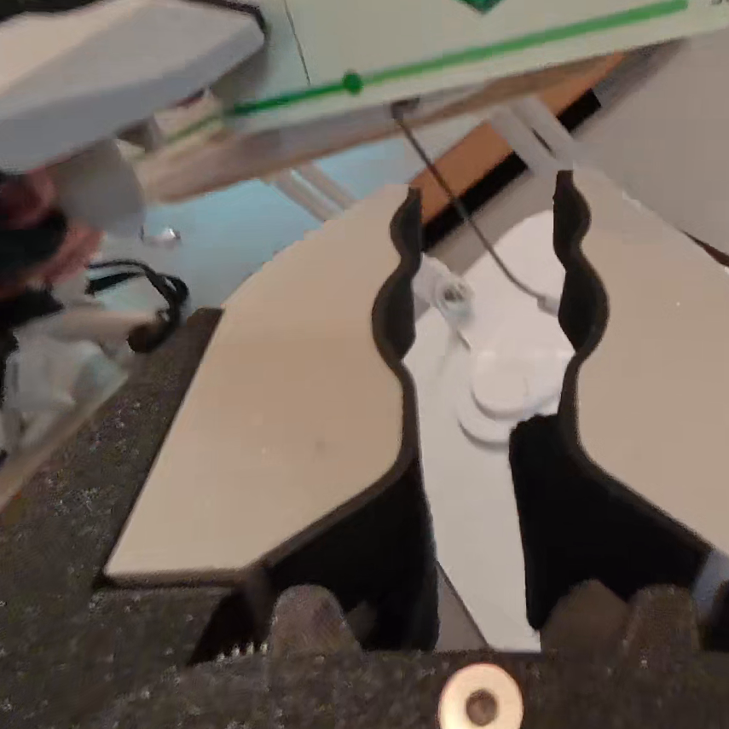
* **the point at (135, 263) range from camera:** 57 cm
* **the point at (103, 596) observed depth:** 7 cm
* **the point at (230, 152) distance from lens:** 20 cm
* **the point at (135, 263) to the point at (200, 474) straight line:** 52 cm
* **the point at (118, 52) distance from lens:** 13 cm
* **d(the point at (130, 203), the point at (230, 152)):** 4 cm
